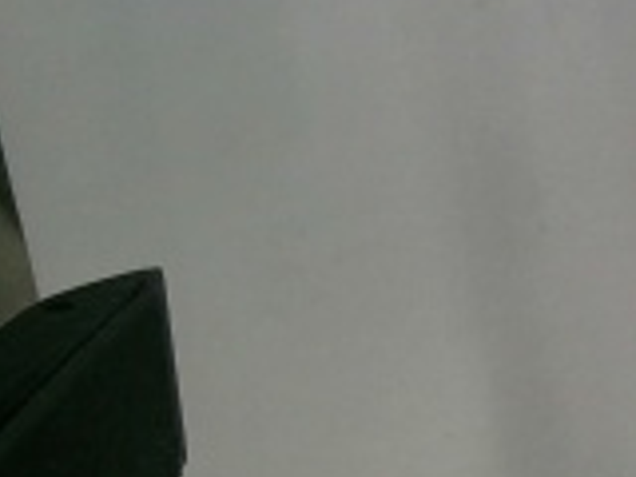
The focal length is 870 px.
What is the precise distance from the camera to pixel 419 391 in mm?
245

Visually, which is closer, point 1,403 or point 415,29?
point 1,403

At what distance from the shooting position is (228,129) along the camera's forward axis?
25.2cm

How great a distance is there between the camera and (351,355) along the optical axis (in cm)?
24.8

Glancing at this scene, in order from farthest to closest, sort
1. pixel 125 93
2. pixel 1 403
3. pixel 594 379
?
pixel 125 93, pixel 594 379, pixel 1 403

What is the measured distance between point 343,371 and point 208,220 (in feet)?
0.186

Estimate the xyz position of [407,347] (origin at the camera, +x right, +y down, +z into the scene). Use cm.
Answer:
(2.6, 3.1, 24.5)

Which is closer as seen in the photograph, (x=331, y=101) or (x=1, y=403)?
(x=1, y=403)

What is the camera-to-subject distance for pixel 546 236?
23.7 centimetres

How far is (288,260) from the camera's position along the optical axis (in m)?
0.250

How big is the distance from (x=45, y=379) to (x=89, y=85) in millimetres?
193

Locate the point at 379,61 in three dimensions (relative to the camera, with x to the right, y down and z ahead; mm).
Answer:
(18, -49, 244)

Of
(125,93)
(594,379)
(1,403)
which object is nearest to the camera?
(1,403)

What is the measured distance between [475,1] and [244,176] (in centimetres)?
8.1

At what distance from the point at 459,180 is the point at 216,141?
68mm

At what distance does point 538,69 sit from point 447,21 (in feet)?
0.094

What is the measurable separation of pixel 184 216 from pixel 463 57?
0.089 metres

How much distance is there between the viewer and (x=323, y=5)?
24.6cm

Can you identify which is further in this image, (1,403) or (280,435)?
(280,435)

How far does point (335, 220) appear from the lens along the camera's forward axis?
0.248 metres

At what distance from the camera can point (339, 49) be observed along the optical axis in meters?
0.246

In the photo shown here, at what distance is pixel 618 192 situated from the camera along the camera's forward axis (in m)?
0.233

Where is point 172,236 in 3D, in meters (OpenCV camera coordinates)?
(-0.039, -0.001, 0.256)
